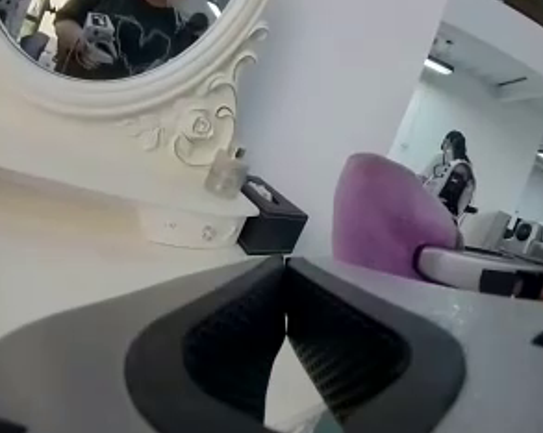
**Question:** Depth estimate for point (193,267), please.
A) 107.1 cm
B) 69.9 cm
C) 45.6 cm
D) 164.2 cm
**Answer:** C

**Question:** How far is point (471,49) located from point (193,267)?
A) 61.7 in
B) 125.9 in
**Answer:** B

